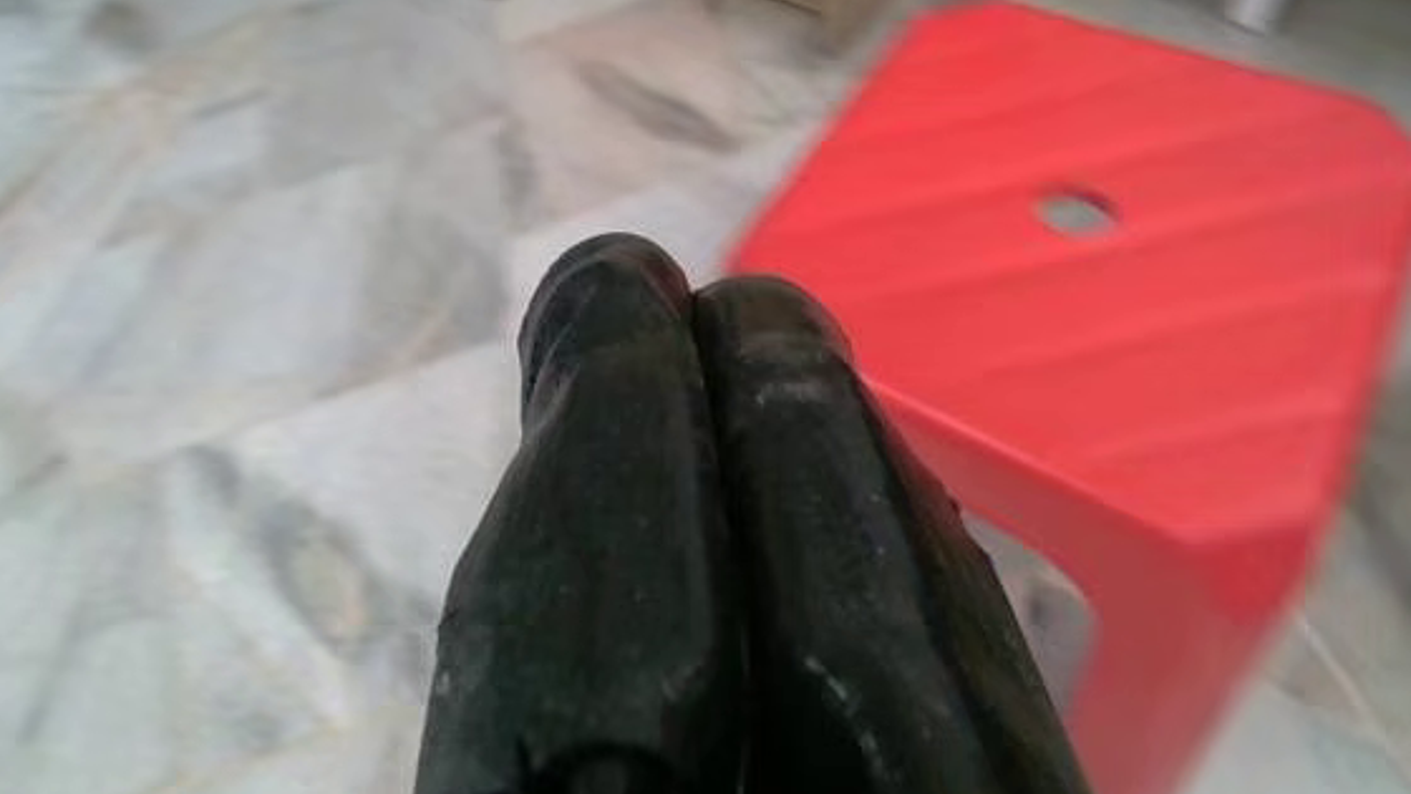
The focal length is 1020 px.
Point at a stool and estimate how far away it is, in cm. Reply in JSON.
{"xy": [1140, 313], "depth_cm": 43.4}
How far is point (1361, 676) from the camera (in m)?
0.750
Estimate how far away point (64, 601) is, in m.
0.944
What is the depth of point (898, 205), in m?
0.491
